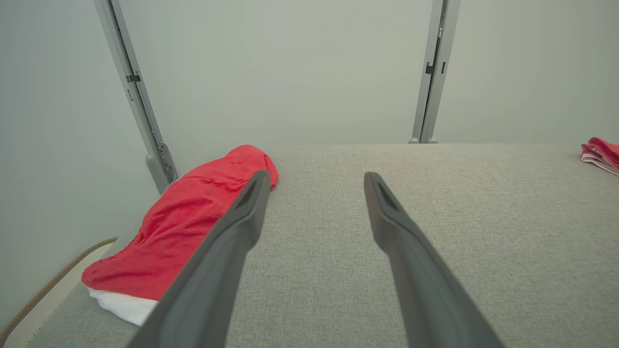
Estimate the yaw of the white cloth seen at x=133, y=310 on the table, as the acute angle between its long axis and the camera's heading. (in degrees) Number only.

80

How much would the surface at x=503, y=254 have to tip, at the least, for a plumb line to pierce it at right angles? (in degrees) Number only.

0

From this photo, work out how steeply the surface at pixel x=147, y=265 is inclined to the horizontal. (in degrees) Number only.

33

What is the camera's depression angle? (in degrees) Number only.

34

